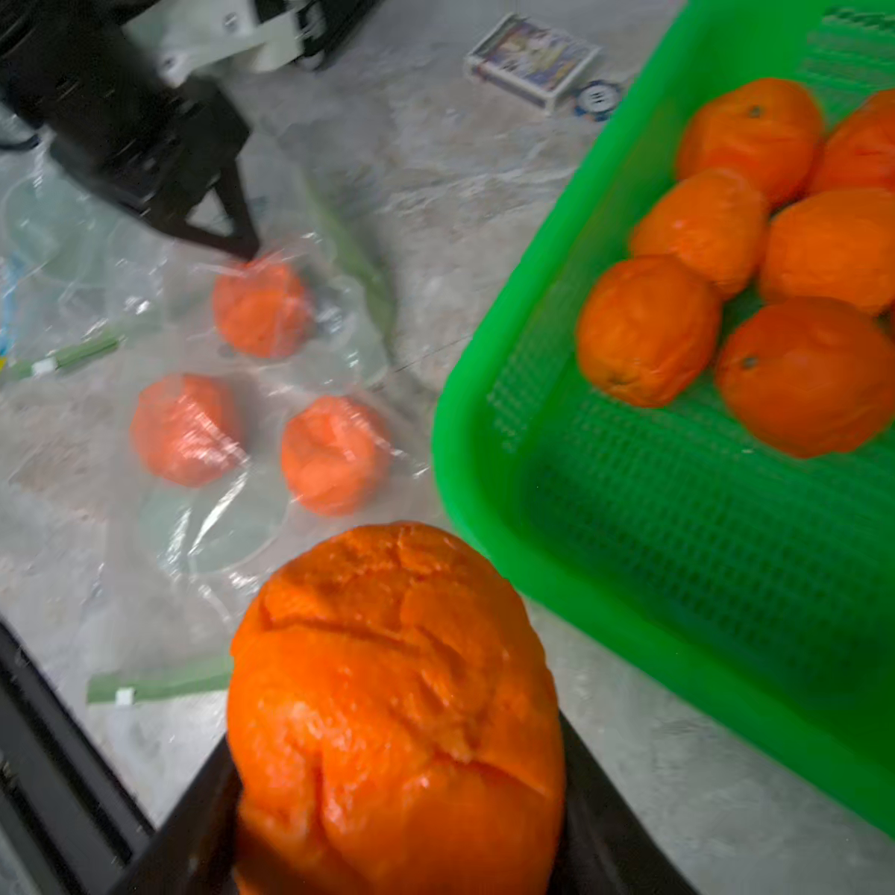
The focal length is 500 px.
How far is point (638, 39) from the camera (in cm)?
41.8
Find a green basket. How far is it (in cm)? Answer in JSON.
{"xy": [857, 601], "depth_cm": 25.6}
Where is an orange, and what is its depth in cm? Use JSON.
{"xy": [394, 729], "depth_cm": 6.3}
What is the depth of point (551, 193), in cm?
37.8
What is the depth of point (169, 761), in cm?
28.6
